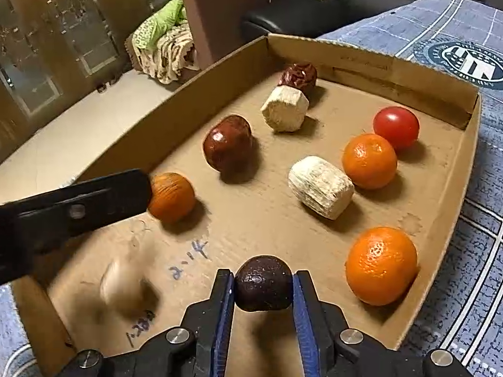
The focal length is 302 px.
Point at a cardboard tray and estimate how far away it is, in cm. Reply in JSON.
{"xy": [436, 93], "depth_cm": 19.2}
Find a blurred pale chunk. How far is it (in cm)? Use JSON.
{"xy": [125, 279], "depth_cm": 14.8}
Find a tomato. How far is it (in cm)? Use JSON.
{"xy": [397, 127], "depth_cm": 17.3}
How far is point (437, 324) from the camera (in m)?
0.119
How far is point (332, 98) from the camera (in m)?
0.236
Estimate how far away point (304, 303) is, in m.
0.097
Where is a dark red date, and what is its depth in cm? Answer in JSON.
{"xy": [263, 282], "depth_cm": 11.4}
